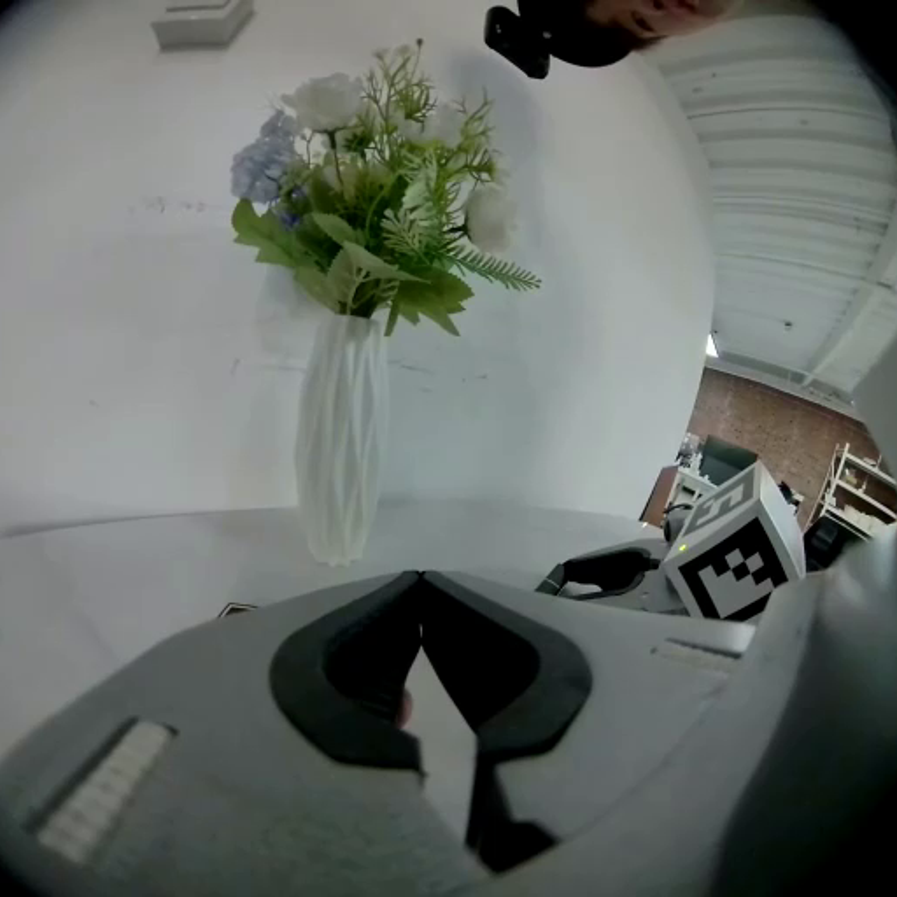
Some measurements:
### Could a parallel gripper set to 10 centimetres close around the ribbed white vase?
yep

### Compute the depth of the ribbed white vase in camera coordinates. Answer in centimetres. Just the number.
17.7

